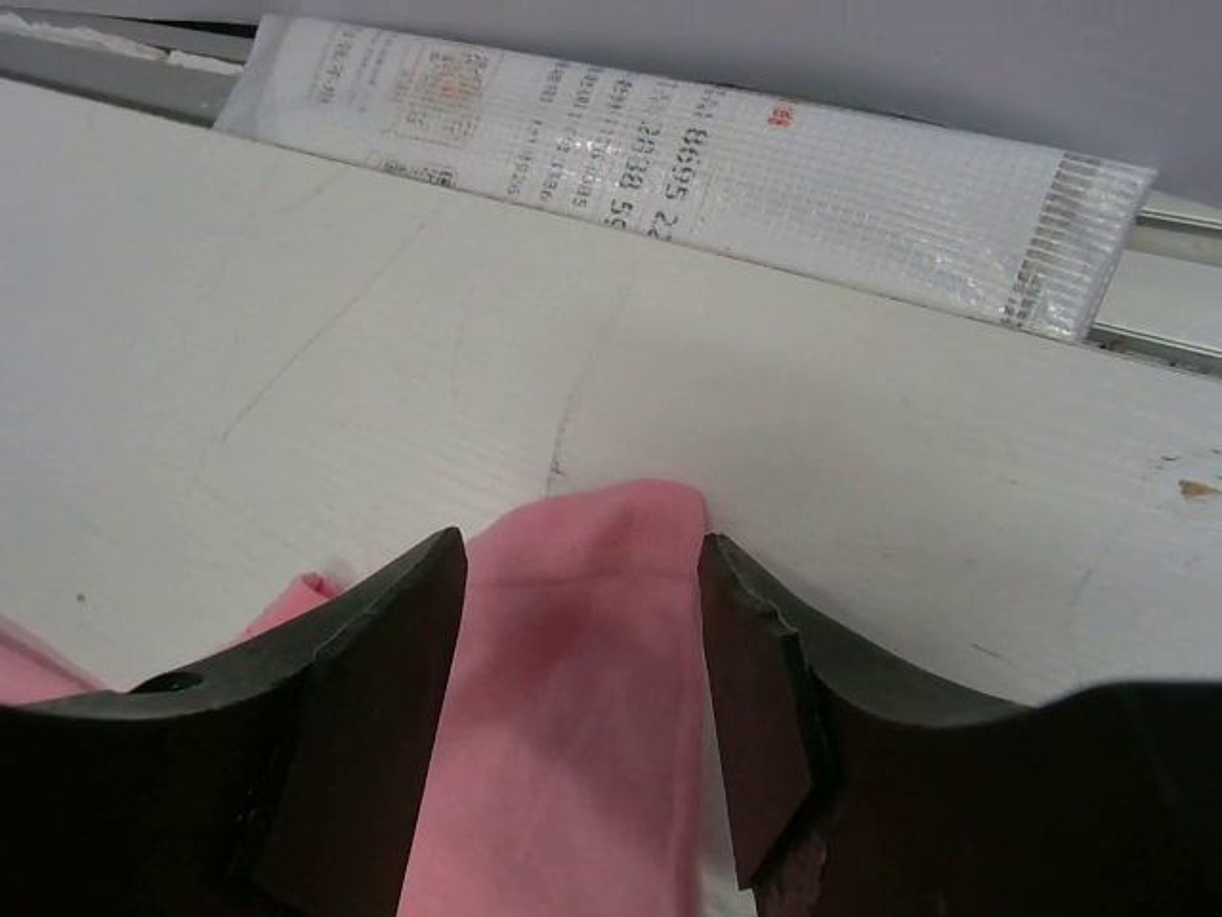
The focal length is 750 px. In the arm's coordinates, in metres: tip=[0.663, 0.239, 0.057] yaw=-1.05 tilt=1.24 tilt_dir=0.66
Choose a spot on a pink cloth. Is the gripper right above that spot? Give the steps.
Pink cloth: at (562, 793)
Where the gripper would land: (628, 577)
Offset right in the image ≈ -0.017 m
Offset up in the image ≈ -0.048 m
Image right, in the arm's axes = (cos(yaw), sin(yaw)) = (cos(-1.05), sin(-1.05)) = (0.498, -0.867)
Image up, in the arm's axes = (-sin(yaw), cos(yaw)) = (0.867, 0.498)
Move = offset right × image right + offset up × image up = -0.017 × (0.498, -0.867) + (-0.048) × (0.867, 0.498) = (-0.050, -0.009) m
Target = tip + move = (0.663, 0.239) + (-0.050, -0.009) = (0.613, 0.230) m
Distance to move = √((-0.050)² + (-0.009)²) = 0.051 m
Lined up (within 0.02 m)? 0.051 ≥ 0.02, so no
